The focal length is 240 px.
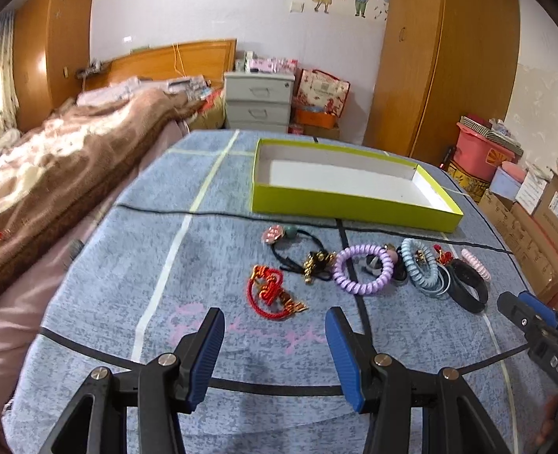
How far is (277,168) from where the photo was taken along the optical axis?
1.111 feet

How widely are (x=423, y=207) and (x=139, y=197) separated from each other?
33.5 cm

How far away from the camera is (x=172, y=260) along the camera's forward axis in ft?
0.612

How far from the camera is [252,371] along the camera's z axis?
12.5 centimetres

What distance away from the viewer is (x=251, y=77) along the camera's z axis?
3.782 feet

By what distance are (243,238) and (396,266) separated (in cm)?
14.3

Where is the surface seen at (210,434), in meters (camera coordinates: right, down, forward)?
(-0.037, 0.112, 0.091)

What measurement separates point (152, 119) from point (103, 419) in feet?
2.682

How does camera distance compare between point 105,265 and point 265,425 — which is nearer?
point 265,425

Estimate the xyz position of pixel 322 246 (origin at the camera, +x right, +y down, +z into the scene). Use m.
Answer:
(0.040, 0.017, 0.217)

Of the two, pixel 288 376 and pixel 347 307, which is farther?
pixel 347 307

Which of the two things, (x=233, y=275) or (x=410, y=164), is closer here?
(x=233, y=275)

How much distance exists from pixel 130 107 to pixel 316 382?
1152 mm

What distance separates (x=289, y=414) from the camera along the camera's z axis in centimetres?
10.5

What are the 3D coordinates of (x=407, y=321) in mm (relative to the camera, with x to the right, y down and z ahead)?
(106, 74, 165)

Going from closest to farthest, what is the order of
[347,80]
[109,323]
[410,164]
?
[109,323] → [410,164] → [347,80]

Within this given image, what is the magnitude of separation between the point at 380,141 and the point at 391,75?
0.466 m

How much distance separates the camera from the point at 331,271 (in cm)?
19.7

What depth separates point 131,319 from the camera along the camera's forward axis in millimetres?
138

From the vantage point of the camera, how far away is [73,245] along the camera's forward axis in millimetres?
338

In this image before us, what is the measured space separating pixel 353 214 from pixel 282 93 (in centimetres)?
122.0

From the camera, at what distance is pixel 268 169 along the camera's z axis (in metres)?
0.332

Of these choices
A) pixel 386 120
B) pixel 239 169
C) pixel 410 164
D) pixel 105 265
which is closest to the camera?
pixel 105 265
